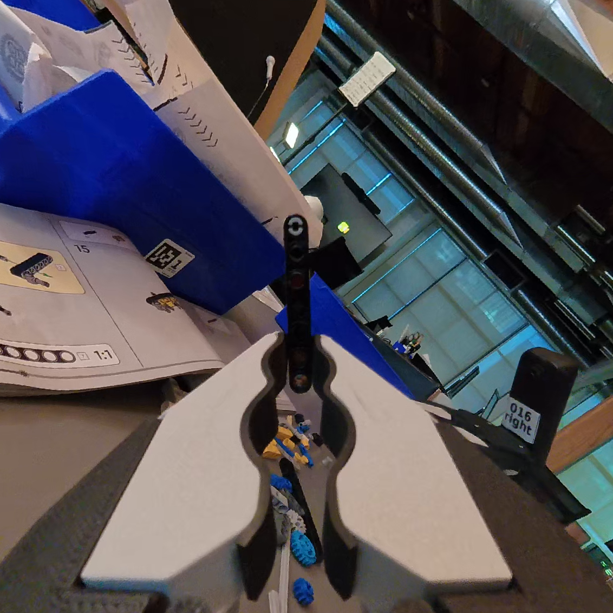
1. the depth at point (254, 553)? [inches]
2.5 in
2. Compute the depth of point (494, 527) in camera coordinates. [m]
0.067 m
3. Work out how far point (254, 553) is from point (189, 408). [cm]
3.9 cm
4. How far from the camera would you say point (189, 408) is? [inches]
3.8 in
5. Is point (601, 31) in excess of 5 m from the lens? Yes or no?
no
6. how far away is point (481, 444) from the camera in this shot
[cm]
34.2 cm
